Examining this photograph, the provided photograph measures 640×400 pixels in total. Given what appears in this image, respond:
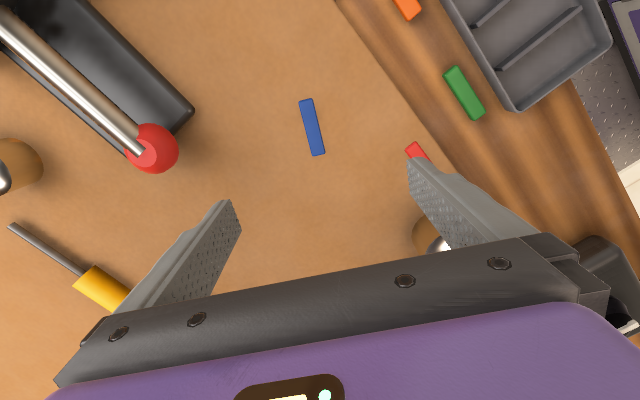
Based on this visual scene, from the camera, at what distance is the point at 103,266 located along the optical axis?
0.318 meters

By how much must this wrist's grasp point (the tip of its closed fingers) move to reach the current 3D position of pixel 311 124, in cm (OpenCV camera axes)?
(-0.7, -6.4, 7.0)

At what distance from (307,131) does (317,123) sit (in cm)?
1.1

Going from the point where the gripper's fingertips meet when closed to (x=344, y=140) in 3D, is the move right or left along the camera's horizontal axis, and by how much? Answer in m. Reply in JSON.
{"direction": "right", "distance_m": 0.022}

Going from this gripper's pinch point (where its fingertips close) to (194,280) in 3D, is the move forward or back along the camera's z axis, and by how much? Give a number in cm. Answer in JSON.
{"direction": "back", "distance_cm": 5.8}

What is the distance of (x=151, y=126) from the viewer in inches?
8.84

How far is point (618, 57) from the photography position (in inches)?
30.43

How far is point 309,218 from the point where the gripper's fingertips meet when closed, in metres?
0.111

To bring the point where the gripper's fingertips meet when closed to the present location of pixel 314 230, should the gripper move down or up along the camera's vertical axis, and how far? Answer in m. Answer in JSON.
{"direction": "down", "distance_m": 0.033}

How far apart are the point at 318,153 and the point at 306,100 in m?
0.047

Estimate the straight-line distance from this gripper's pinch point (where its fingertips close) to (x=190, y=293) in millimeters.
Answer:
93

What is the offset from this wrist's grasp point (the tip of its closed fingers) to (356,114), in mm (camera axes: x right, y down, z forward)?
(32, -72, 68)

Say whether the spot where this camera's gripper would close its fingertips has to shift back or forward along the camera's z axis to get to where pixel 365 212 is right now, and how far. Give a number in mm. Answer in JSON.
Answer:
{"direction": "forward", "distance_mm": 106}

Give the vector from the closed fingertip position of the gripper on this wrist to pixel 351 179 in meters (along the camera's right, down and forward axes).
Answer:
(0.030, -0.017, 0.092)

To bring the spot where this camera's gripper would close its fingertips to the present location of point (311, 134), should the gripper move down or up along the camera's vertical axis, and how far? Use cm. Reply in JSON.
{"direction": "up", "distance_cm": 5.6}

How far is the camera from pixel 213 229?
0.154 meters

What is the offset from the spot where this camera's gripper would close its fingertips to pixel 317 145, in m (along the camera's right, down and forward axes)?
(-0.002, -0.047, 0.077)

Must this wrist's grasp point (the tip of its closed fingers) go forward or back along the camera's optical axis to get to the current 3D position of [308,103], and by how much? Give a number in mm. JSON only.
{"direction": "forward", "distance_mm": 63}

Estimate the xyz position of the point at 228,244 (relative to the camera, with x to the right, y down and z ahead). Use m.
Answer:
(-0.053, 0.026, 0.169)
